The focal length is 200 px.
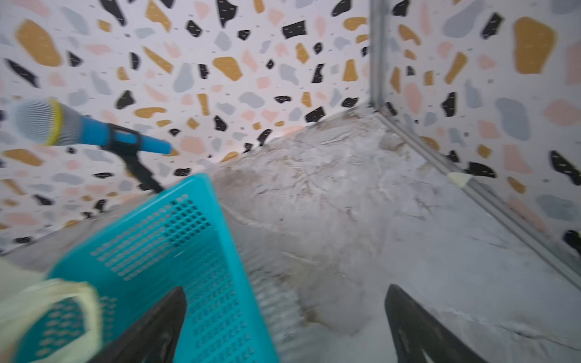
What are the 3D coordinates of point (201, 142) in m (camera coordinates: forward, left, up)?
(0.526, 0.233, 0.096)

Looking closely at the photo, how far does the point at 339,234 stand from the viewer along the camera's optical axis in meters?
0.318

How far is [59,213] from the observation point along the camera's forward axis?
0.547m

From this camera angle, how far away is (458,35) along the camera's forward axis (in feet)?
1.026

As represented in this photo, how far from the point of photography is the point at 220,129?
1.691 feet

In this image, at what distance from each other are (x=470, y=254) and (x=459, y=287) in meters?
0.044

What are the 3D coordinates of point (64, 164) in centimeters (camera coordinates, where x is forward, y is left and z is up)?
(47.6, 54.4, 3.8)

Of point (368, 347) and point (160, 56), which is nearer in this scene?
point (368, 347)

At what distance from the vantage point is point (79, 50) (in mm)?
363

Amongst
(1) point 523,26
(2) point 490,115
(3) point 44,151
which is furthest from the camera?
(3) point 44,151

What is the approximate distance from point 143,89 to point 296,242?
0.435 metres

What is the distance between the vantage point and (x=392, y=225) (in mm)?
304

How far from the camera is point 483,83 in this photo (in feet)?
0.992

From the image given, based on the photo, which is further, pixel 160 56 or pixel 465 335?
pixel 160 56

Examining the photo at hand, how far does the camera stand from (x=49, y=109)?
8.44 inches

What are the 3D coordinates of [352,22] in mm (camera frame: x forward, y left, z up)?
(442, -135, 324)

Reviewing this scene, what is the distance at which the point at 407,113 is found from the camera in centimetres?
47.8

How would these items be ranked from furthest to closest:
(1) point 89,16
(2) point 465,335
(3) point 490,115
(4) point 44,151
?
(4) point 44,151 > (1) point 89,16 > (3) point 490,115 > (2) point 465,335

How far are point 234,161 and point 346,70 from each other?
349 mm

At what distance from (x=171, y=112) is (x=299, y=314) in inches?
18.41

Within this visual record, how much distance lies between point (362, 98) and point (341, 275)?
44.8cm

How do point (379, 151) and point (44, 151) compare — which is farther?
point (44, 151)

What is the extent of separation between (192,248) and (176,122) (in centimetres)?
28.6
